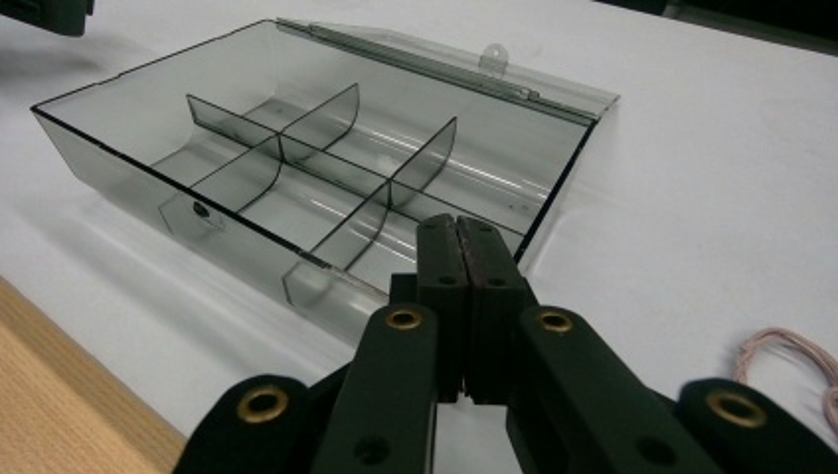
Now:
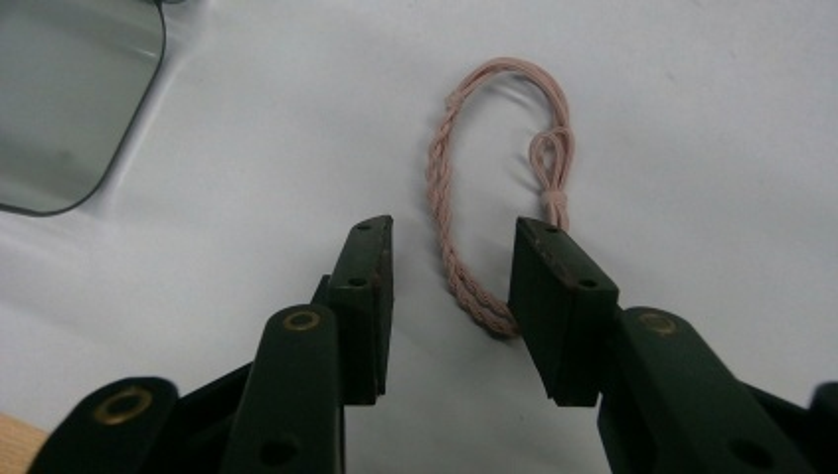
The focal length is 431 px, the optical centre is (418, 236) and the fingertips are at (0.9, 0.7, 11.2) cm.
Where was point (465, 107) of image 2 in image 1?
[753, 354]
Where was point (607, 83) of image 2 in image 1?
out of view
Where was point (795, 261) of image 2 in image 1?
out of view
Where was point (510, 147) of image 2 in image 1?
[794, 396]
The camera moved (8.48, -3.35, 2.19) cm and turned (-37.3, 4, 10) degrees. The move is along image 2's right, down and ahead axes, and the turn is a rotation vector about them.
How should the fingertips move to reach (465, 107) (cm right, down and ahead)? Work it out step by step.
Match in image 1: (753, 354)
Lens distortion: small
Corrected for the turn = (753, 354) rotated by (37.3, -4, -10) degrees = (722, 2)
Parallax in x = 722 - 465 = 257 px
Pixels from centre = 722 - 418 = 304 px
Depth = (focal length * move right - pixels from centre * move ahead) / parallax = (431 * 8.48 - 304 * 2.19) / 257 = (3654.88 - 665.76) / 257 = 2989.12 / 257 = 11.6 cm
Right of the camera = (x - centre x) * depth / focal length = (465 - 418) * 11.6 / 431 = 1.3 cm
Down from the camera = (y - centre y) * depth / focal length = (107 - 236) * 11.6 / 431 = -3.5 cm
Offset = (right, down, depth) - fingertips = (1.3, -3.5, 11.6) - (0.9, 0.7, 11.2) = (0.4, -4.2, 0.4) cm
Is that point where the fingertips would close? no
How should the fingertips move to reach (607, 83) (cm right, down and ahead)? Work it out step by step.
Match in image 1: out of view, so can't triangulate
Depth ≈ 12.3 cm
Right of the camera = (x - centre x) * depth / focal length = (607 - 418) * 12.3 / 431 = 5.4 cm
Down from the camera = (y - centre y) * depth / focal length = (83 - 236) * 12.3 / 431 = -4.4 cm
Offset = (right, down, depth) - fingertips = (5.4, -4.4, 12.3) - (0.9, 0.7, 11.2) = (4.5, -5.1, 1.1) cm
Is that point where the fingertips would close? no
